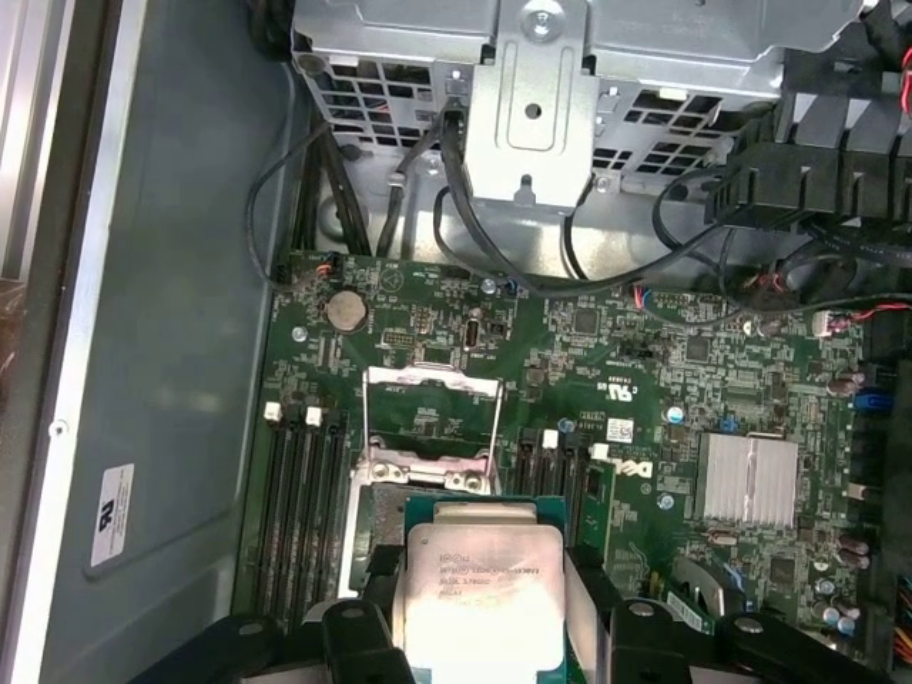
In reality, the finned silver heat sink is 47 mm wide.
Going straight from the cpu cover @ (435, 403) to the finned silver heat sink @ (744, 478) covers 155 mm.
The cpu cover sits 289 mm from the camera.
